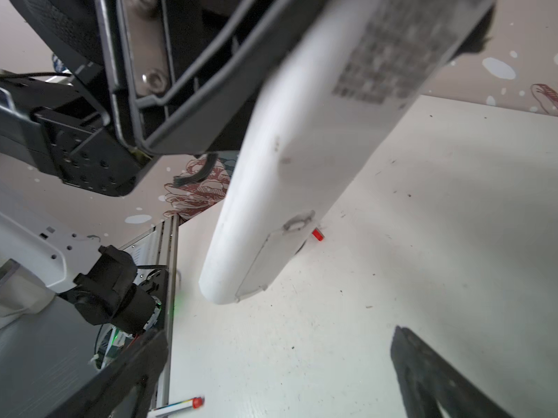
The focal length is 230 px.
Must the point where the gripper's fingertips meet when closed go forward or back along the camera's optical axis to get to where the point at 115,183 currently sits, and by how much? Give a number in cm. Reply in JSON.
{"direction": "forward", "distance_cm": 9.1}

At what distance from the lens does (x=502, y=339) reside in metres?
0.222

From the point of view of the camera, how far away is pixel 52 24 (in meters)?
0.138

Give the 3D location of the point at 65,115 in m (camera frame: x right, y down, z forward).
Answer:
(-0.162, -0.067, 0.177)

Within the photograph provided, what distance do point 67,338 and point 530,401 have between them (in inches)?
28.04

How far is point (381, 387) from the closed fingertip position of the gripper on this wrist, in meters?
0.208

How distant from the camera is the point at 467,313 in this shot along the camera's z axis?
0.809 feet

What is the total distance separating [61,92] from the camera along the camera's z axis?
7.69 inches

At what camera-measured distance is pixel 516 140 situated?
374mm

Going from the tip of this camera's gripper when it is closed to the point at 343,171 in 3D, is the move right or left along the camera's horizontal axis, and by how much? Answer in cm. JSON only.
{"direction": "right", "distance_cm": 2.3}

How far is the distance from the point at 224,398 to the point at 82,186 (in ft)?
0.883

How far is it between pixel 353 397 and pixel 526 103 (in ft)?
1.842

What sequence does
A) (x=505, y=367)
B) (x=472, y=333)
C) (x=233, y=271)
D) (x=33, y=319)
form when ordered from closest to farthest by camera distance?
(x=233, y=271) → (x=505, y=367) → (x=472, y=333) → (x=33, y=319)

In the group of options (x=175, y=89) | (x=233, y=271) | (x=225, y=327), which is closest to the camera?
(x=175, y=89)

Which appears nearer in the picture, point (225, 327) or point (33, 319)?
point (225, 327)

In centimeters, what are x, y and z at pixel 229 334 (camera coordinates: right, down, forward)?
(-7.2, 17.1, 34.4)

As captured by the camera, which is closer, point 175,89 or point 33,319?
point 175,89

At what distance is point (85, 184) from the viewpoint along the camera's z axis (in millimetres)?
190

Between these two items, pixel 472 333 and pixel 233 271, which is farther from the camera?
pixel 472 333

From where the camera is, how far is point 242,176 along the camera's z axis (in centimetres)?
7.1

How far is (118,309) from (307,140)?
1.414 ft

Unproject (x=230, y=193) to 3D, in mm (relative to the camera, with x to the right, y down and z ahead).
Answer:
(-17, -5, 82)

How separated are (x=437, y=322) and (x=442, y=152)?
0.298 m

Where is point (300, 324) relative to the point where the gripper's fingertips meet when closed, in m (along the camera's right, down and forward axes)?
(0.030, 0.094, 0.217)

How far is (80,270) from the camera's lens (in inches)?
12.47

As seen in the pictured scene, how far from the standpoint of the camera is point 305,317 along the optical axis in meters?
0.315

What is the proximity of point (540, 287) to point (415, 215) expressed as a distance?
0.145 m
